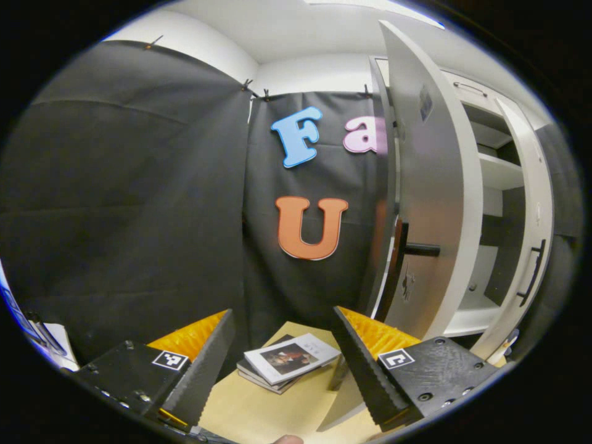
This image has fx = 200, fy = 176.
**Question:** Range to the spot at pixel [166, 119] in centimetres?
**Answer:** 47.5 cm

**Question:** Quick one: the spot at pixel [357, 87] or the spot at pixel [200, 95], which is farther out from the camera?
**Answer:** the spot at pixel [357, 87]

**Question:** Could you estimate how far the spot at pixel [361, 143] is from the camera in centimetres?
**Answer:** 74.8 cm

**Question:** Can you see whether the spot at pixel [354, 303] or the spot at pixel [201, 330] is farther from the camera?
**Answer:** the spot at pixel [354, 303]

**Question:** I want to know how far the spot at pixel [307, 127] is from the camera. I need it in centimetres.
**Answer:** 80.2 cm

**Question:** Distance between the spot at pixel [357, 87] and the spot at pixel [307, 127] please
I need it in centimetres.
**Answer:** 40.2 cm

